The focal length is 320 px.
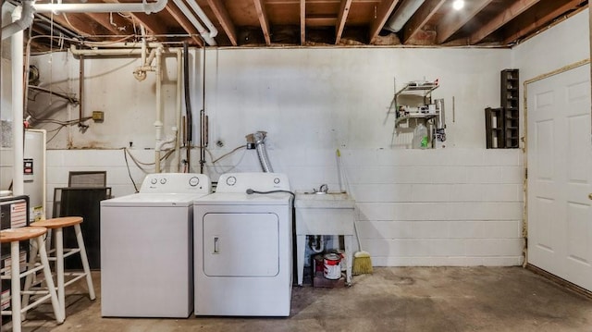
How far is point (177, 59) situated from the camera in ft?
11.6

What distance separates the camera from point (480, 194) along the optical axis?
3.46 meters

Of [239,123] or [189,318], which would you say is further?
[239,123]

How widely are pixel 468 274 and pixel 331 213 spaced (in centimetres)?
162

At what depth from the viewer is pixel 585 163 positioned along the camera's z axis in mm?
2777

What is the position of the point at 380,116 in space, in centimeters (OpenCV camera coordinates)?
(94, -56, 351)

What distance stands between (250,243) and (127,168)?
1999mm

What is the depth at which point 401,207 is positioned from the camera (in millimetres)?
3473

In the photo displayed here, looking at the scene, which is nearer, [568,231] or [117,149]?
[568,231]

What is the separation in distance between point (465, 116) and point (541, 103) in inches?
26.9

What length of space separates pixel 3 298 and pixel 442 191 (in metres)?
3.94

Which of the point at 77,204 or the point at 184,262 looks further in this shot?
the point at 77,204

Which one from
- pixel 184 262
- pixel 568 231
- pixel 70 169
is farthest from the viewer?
pixel 70 169

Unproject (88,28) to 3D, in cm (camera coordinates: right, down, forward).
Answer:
(-223, -148, 338)

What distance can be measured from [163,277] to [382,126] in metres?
2.61

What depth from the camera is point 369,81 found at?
352 cm

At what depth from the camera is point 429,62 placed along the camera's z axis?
11.6ft

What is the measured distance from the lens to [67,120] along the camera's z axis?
3570 mm

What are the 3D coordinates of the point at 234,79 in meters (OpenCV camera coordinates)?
(-0.69, -0.97, 3.55)

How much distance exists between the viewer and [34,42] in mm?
3514

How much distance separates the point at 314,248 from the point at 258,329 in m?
1.20

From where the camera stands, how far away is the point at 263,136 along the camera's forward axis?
11.2 ft

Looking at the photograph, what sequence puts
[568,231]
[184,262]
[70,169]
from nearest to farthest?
[184,262] → [568,231] → [70,169]
